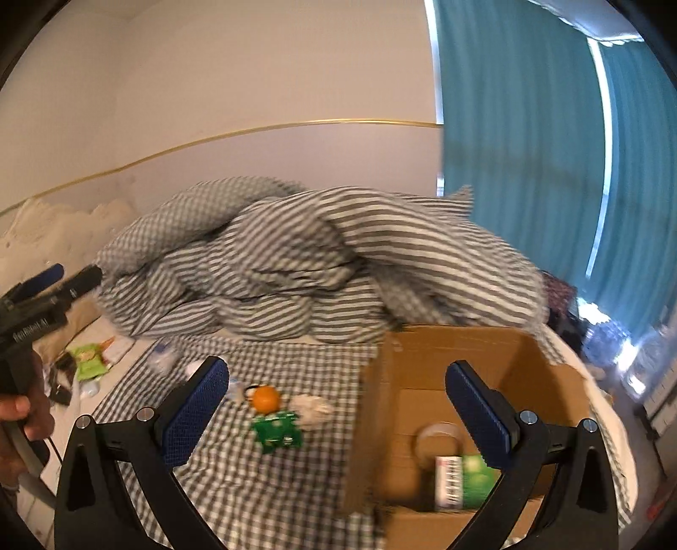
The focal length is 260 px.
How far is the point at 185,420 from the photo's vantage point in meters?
0.069

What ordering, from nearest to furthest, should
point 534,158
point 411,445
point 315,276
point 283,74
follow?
point 411,445, point 315,276, point 283,74, point 534,158

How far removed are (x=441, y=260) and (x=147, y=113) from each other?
188.3 centimetres

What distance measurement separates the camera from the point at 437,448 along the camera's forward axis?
33.7 cm

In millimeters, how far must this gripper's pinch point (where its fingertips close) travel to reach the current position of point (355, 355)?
445

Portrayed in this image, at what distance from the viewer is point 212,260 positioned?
613 millimetres

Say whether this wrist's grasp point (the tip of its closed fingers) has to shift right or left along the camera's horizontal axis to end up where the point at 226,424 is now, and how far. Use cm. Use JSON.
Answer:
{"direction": "left", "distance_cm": 20.9}

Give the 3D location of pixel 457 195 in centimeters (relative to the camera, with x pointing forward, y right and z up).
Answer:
(94.0, 47.9, 35.7)

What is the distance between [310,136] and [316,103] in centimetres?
18.8

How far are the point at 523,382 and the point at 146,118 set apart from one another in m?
2.119

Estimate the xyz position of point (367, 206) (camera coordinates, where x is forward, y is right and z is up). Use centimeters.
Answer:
(44.3, 5.1, 13.5)

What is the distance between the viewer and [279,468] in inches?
13.01

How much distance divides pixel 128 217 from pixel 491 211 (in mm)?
2392

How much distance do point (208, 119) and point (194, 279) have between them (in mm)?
1109

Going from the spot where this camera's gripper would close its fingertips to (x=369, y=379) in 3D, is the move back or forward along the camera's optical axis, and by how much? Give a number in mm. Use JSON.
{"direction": "forward", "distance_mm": 273}

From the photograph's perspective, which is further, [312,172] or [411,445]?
[312,172]

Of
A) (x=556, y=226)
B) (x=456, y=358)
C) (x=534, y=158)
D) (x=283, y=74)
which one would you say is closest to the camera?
(x=456, y=358)

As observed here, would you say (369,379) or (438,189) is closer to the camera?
(369,379)

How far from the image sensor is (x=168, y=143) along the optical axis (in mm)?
1186

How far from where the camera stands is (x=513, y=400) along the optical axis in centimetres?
35.4

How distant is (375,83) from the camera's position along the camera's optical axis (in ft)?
3.400

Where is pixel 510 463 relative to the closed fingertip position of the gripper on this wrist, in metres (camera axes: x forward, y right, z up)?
(-0.079, 0.049, -0.016)

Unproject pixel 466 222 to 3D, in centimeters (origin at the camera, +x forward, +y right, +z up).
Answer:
(54.0, 29.2, 14.2)

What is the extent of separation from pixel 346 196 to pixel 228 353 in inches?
17.71

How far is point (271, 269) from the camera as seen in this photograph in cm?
55.1

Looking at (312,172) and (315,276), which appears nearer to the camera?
(315,276)

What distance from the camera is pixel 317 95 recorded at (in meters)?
1.084
